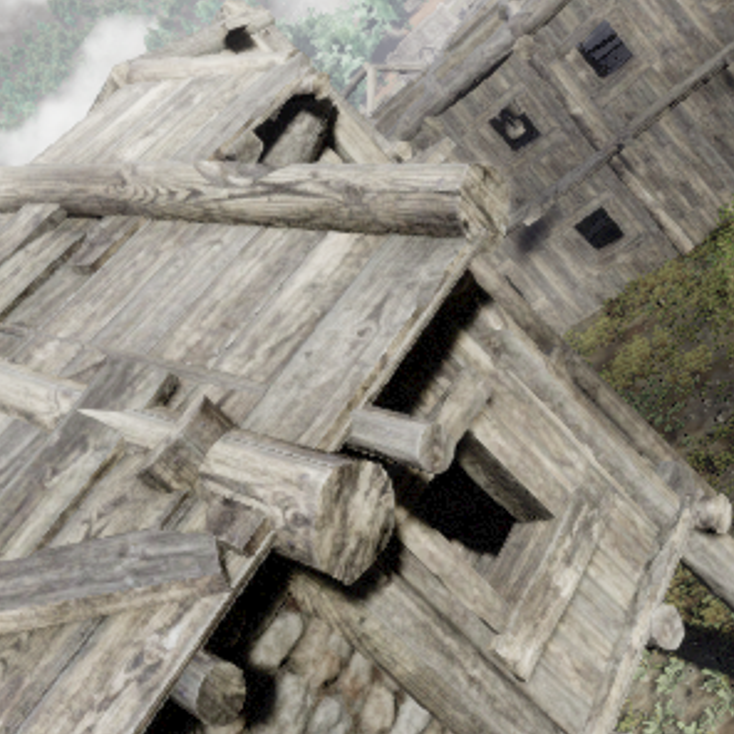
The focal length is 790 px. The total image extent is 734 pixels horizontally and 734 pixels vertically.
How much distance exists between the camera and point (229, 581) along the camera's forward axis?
3.60 meters

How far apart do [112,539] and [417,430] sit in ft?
5.43

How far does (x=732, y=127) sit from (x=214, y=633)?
14368 mm

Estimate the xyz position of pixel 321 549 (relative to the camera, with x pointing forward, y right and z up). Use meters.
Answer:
(3.62, -0.21, -0.83)

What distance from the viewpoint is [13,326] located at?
626 cm

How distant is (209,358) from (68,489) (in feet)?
3.75

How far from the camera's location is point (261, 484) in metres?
3.80

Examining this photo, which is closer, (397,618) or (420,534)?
(397,618)

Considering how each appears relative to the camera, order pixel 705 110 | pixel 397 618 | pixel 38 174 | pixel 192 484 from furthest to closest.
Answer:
pixel 705 110, pixel 38 174, pixel 397 618, pixel 192 484

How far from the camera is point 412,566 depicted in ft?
16.2

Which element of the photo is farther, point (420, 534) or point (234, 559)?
point (420, 534)

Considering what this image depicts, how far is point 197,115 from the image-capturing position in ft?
26.5

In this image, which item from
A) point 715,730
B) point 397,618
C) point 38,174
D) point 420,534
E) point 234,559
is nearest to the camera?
point 234,559

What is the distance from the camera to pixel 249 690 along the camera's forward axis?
13.5 feet

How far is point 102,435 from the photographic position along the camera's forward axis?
461cm

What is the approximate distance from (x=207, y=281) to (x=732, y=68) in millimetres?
12474

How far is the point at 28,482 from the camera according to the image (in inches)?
181

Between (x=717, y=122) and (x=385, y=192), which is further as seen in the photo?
(x=717, y=122)

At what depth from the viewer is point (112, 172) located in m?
6.87

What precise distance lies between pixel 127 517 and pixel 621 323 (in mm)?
13308

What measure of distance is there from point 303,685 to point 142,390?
6.28 ft

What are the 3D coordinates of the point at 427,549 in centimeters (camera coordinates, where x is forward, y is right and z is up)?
(496, 37, -113)

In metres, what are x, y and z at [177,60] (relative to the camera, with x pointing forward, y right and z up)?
(9.15, -2.20, 3.55)
